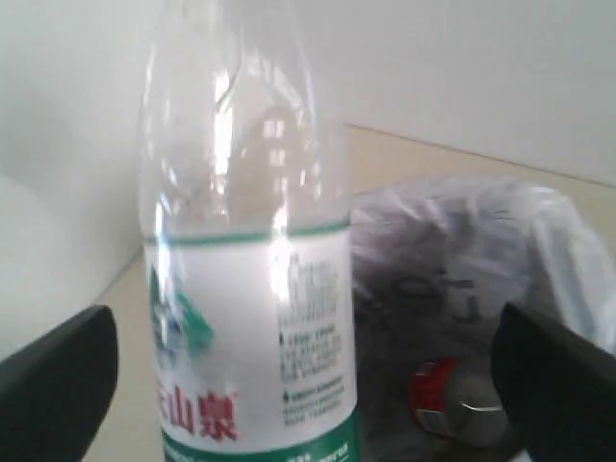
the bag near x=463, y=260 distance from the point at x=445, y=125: 0.312 meters.
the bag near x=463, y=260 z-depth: 0.346 meters.
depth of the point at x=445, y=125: 0.613 meters.
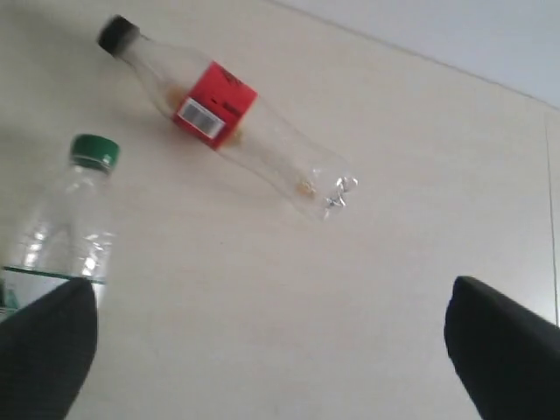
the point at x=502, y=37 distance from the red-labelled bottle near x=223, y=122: 0.337 meters.
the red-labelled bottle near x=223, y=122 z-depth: 0.346 meters.
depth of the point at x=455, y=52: 0.511 meters.
